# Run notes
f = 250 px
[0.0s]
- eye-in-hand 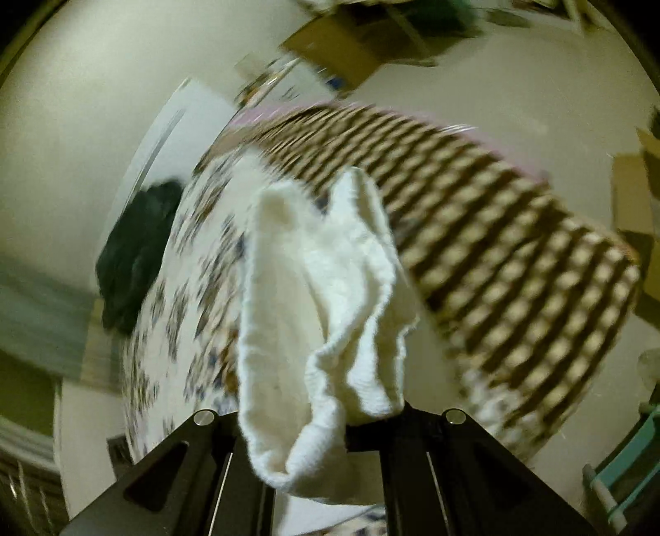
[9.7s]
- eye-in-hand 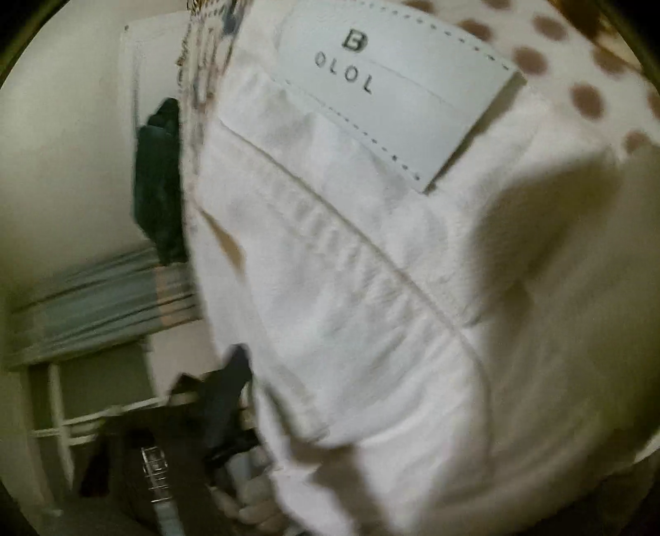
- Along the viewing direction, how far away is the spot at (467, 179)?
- 5.2 cm
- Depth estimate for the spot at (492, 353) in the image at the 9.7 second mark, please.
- 6.1 cm
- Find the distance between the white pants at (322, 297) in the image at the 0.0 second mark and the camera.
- 10.4 cm
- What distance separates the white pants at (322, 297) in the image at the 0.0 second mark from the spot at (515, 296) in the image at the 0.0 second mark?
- 9.3 cm
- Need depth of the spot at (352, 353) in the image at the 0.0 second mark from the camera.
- 8.2 cm
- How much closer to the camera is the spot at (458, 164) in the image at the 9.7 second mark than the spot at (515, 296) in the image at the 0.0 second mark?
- 4.7 cm
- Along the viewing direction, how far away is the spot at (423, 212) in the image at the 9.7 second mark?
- 6.5 cm
